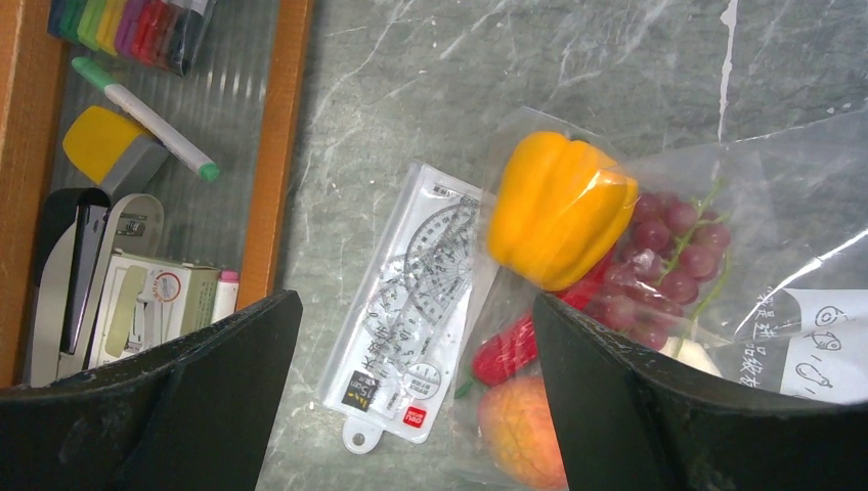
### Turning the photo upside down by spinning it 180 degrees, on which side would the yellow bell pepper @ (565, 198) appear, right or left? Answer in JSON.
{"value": "left"}

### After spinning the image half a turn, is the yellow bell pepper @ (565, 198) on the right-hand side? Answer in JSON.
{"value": "no"}

